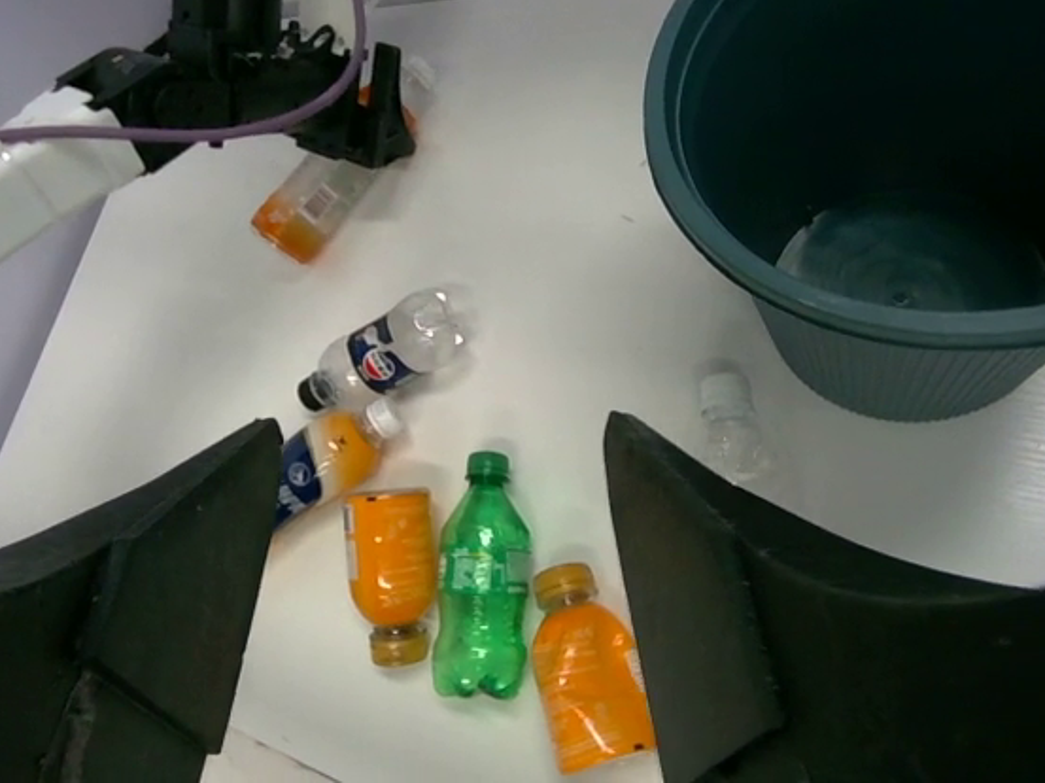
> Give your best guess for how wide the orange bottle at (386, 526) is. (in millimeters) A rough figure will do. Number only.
58
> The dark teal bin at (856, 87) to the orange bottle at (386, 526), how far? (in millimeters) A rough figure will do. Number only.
392
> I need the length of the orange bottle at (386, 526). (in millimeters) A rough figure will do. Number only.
118
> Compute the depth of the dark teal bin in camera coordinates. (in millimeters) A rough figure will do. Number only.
411
